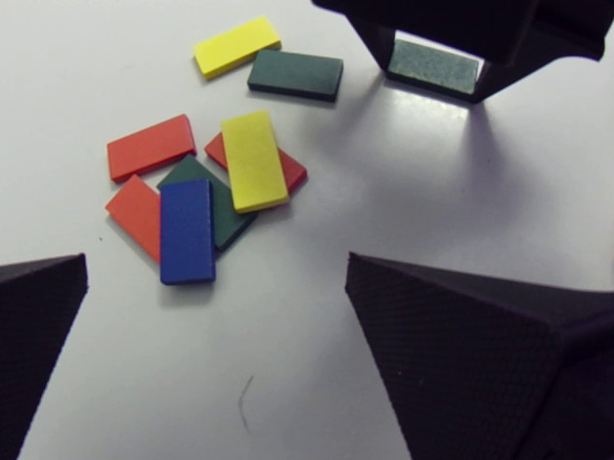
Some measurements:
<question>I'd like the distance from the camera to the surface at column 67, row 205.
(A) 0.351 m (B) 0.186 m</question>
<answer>(B)</answer>
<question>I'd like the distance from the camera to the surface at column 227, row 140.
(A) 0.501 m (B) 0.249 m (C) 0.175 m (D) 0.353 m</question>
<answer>(C)</answer>
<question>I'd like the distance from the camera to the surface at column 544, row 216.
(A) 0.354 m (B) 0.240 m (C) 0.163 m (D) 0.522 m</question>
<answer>(C)</answer>
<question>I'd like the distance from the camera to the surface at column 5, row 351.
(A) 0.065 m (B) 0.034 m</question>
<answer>(A)</answer>
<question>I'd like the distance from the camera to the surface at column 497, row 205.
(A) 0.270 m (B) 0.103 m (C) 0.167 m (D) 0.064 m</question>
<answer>(C)</answer>
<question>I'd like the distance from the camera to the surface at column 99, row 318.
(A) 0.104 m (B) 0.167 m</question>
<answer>(B)</answer>
